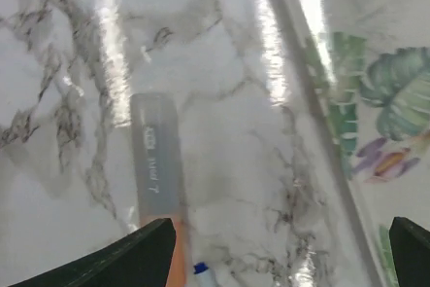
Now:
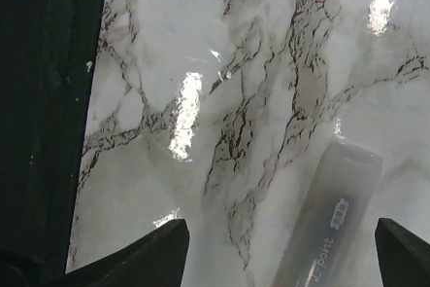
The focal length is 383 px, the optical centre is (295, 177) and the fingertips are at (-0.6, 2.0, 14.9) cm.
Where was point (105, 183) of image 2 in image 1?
out of view
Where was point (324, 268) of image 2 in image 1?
[158, 180]
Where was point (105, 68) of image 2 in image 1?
out of view
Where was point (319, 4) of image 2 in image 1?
[87, 22]
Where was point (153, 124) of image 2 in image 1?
[7, 137]
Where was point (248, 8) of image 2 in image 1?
[42, 40]
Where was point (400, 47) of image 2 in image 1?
[148, 27]
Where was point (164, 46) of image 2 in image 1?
out of view
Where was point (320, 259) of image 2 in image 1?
[152, 174]
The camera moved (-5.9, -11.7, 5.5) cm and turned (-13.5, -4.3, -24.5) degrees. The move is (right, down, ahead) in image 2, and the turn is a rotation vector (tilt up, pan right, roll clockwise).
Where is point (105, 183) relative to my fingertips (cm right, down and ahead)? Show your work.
In image 1: out of view, so can't triangulate
Estimated depth ~ 16.7 cm
Right of the camera = (x - centre x) * depth / focal length = (105 - 295) * 16.7 / 383 = -8.3 cm
Down from the camera = (y - centre y) * depth / focal length = (183 - 177) * 16.7 / 383 = 0.3 cm
Offset = (right, down, depth) - fingertips = (-8.3, 0.3, 16.7) - (-0.6, 2.0, 14.9) = (-7.7, -1.7, 1.8) cm
If I closed now, would that point be between the fingertips? no
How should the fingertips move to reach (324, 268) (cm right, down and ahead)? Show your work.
In image 1: (158, 180)
Lens distortion: small
Corrected for the turn = (158, 180) rotated by (13.5, 4.3, 24.5) degrees = (214, 39)
Disparity in y = 39 - 268 = -229 px
Pixels from centre = 39 - 177 = -138 px
Depth = (focal length * move down - pixels from centre * move ahead) / disparity = (383 * (-11.7) - (-138) * 5.5) / (-229) = (-4481.1 - (-759)) / (-229) = -3722.1 / (-229) = 16.3 cm
Right of the camera = (x - centre x) * depth / focal length = (324 - 295) * 16.3 / 383 = 1.2 cm
Down from the camera = (y - centre y) * depth / focal length = (268 - 177) * 16.3 / 383 = 3.9 cm
Offset = (right, down, depth) - fingertips = (1.2, 3.9, 16.3) - (-0.6, 2.0, 14.9) = (1.8, 1.9, 1.4) cm
If I closed now, would that point be between the fingertips? no
